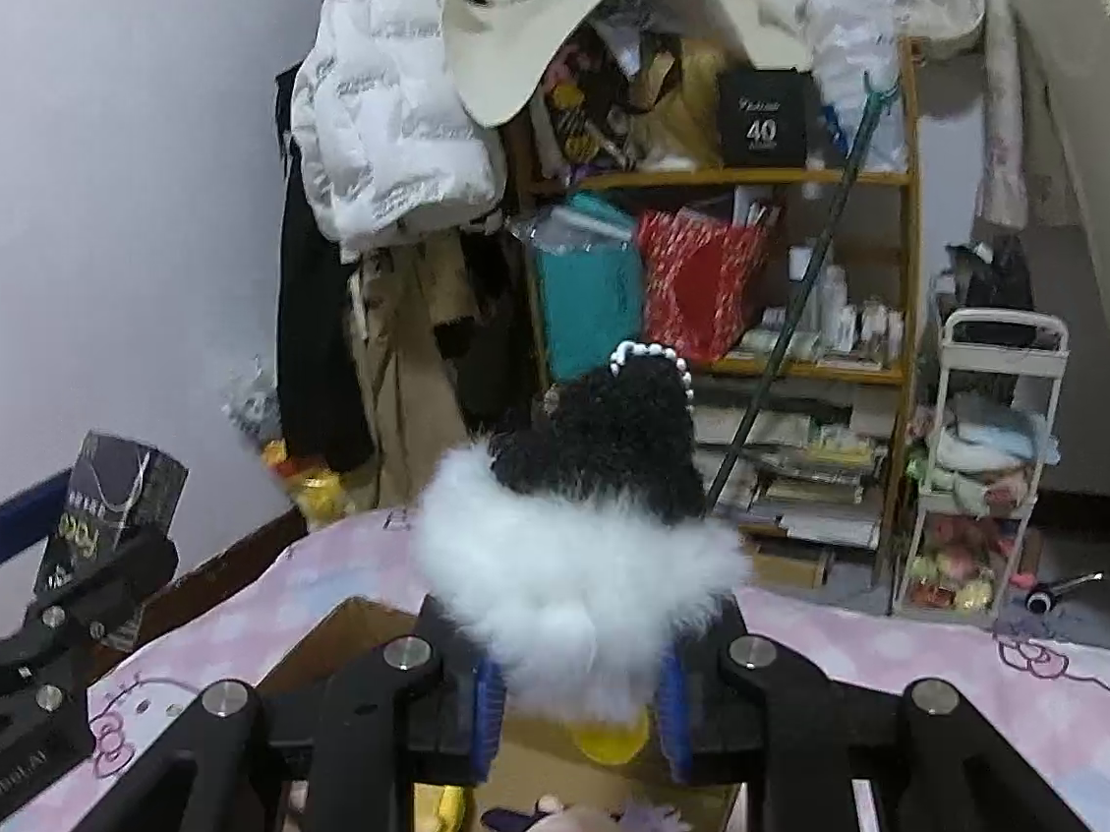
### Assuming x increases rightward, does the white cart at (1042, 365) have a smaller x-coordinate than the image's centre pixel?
no

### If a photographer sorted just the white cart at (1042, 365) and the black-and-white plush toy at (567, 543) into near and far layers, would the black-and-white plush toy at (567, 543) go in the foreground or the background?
the foreground

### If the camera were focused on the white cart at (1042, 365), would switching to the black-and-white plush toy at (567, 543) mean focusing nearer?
yes

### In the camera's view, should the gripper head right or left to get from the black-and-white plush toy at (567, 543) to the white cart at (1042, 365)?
right

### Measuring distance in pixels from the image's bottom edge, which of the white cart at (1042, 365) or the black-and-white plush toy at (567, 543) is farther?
the white cart

